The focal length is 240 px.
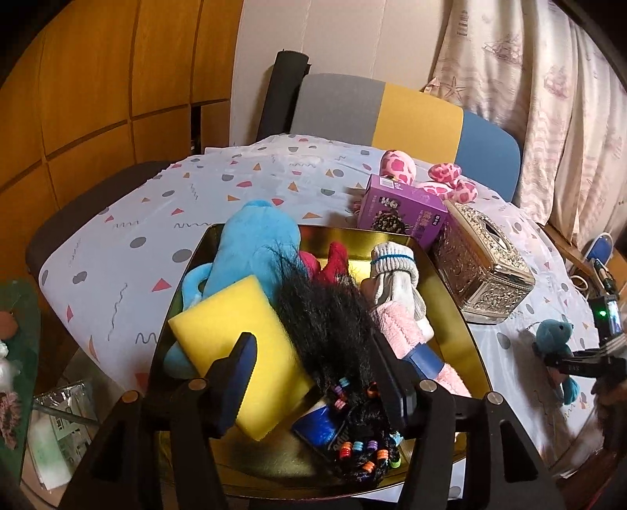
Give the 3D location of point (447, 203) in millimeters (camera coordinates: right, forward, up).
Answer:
(213, 322, 110)

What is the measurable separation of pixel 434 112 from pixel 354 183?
68.1cm

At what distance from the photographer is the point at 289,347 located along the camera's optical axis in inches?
6.59

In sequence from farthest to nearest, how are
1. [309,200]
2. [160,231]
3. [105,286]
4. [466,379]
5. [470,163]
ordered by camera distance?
[470,163], [309,200], [160,231], [105,286], [466,379]

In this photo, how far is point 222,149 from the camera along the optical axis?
68.1 centimetres

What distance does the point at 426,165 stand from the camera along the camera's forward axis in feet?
2.561

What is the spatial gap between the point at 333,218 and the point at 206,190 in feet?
0.907

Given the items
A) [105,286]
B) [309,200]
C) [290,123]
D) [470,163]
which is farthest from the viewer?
[290,123]

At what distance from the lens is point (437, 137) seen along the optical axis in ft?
2.650

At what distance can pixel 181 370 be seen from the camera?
0.164m

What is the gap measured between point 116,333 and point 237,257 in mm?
176

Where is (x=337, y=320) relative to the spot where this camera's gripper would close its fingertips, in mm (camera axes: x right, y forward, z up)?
(18, 33, 3)

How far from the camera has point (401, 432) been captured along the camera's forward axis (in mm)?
64

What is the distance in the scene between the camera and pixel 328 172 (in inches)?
22.93

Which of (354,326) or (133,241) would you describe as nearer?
(354,326)

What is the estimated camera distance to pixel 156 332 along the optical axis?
0.212 metres

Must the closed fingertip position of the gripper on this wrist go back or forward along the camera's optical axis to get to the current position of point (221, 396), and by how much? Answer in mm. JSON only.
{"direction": "back", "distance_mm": 61}

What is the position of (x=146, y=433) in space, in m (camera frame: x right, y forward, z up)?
(-0.053, 0.051, -0.051)

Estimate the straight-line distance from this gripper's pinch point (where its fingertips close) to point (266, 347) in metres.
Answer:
0.042

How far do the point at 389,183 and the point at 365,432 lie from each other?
0.305m

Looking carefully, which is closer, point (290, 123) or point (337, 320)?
point (337, 320)

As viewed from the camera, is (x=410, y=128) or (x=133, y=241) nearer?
(x=133, y=241)

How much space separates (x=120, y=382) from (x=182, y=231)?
0.836 ft

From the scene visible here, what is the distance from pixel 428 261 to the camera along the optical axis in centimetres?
27.4

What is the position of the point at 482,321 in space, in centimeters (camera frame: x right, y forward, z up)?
(24.0, 27.1, -6.6)

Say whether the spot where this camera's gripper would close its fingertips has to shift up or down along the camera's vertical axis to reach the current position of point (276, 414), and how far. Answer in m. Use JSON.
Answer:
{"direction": "down", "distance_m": 0.064}

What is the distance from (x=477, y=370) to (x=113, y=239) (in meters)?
0.544
